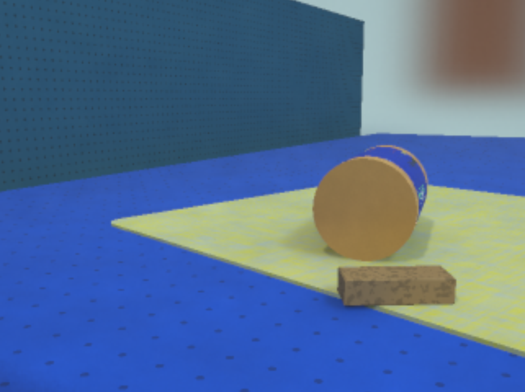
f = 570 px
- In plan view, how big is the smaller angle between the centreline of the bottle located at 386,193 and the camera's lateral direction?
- 71 deg
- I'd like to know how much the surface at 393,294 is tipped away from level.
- 90 deg
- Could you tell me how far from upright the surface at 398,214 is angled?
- 0 deg
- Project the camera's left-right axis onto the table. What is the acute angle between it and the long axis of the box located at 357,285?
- 2 deg
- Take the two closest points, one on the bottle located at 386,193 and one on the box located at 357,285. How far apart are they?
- 5 cm
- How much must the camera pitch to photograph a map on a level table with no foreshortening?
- 80 deg
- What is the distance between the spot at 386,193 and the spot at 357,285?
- 9 cm
